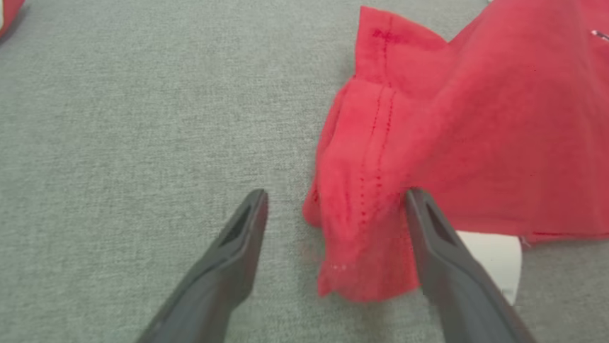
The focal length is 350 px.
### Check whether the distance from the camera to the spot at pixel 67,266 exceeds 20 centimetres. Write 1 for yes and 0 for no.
0

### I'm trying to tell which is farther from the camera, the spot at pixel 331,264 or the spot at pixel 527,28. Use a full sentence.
Of the spot at pixel 331,264 and the spot at pixel 527,28, the more remote from the camera is the spot at pixel 527,28.

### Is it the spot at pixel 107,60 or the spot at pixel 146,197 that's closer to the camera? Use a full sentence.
In the comparison between the spot at pixel 107,60 and the spot at pixel 146,197, the closer to the camera is the spot at pixel 146,197.

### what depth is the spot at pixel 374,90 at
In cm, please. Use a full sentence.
From where the picture was taken, the spot at pixel 374,90 is about 14.1 centimetres away.

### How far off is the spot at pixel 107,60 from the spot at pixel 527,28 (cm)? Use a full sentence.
From the spot at pixel 527,28 to the spot at pixel 107,60 it is 22.2 centimetres.

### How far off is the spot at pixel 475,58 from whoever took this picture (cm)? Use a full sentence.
Measured from the camera, the spot at pixel 475,58 is 12.7 centimetres away.

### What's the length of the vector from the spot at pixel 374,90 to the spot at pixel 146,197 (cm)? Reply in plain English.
Straight-line distance, the spot at pixel 374,90 to the spot at pixel 146,197: 10.6 centimetres.

